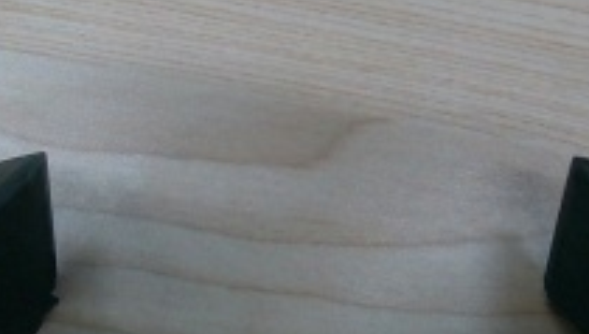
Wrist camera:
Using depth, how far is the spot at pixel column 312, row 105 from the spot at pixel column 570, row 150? Roughly 1.9 inches.
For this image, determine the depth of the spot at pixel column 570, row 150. Roughly 4.6 inches.
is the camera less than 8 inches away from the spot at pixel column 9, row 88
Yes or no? Yes.
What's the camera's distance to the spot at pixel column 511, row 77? Roughly 4.8 inches.
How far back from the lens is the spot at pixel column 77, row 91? Roughly 4.5 inches.
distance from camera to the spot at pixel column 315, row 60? Roughly 4.8 inches.
